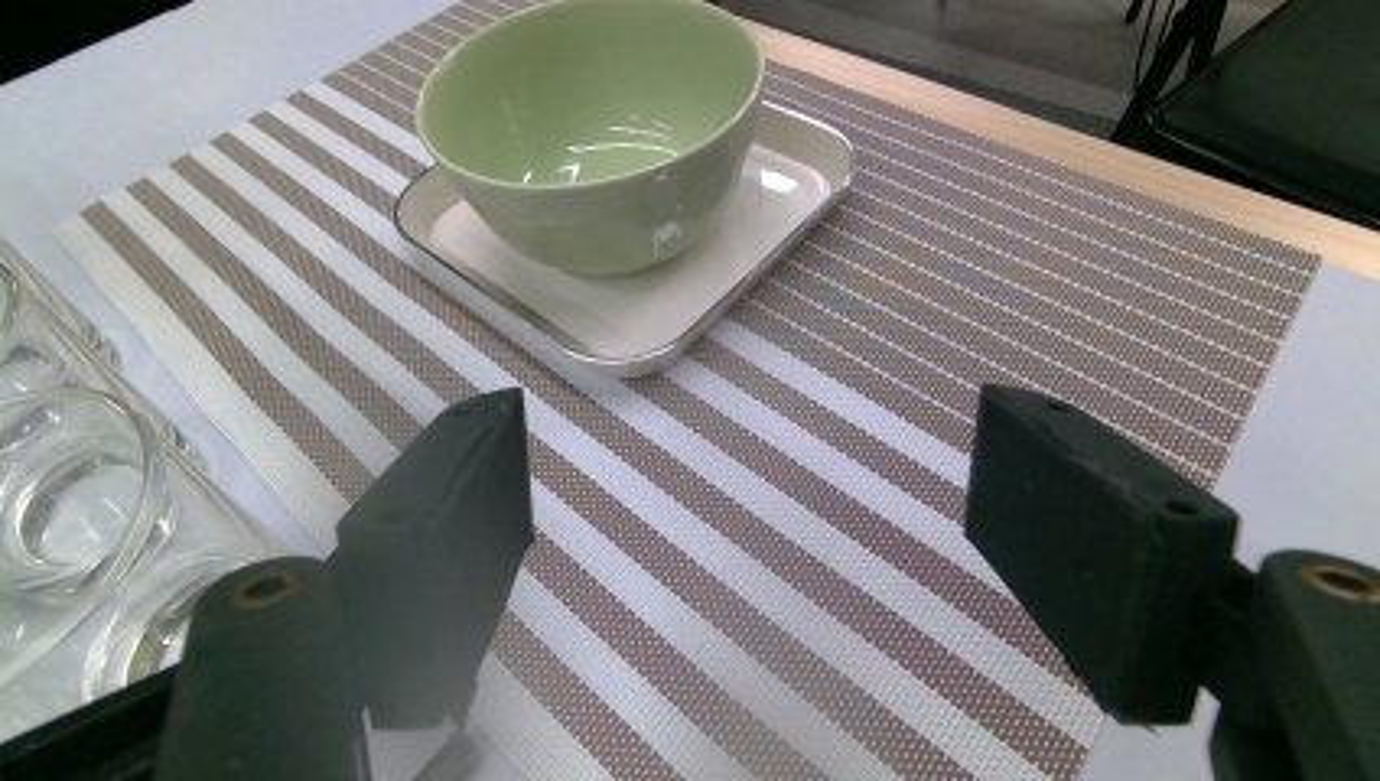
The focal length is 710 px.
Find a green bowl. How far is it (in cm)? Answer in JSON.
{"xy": [587, 105], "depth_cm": 29.4}
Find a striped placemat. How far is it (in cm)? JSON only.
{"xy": [769, 629], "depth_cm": 19.5}
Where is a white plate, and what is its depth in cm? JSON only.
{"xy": [610, 323], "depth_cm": 26.2}
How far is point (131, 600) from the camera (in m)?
0.205
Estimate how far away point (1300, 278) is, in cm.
25.2
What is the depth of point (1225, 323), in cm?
24.2
